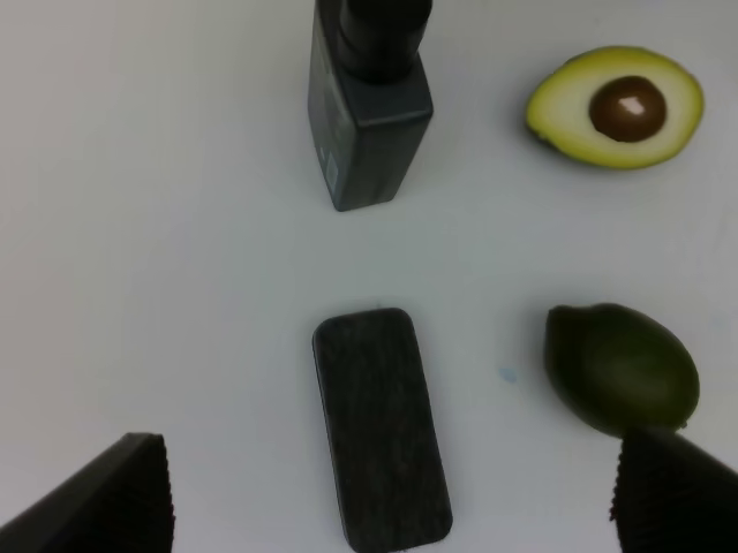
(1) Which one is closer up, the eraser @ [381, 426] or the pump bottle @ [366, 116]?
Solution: the pump bottle
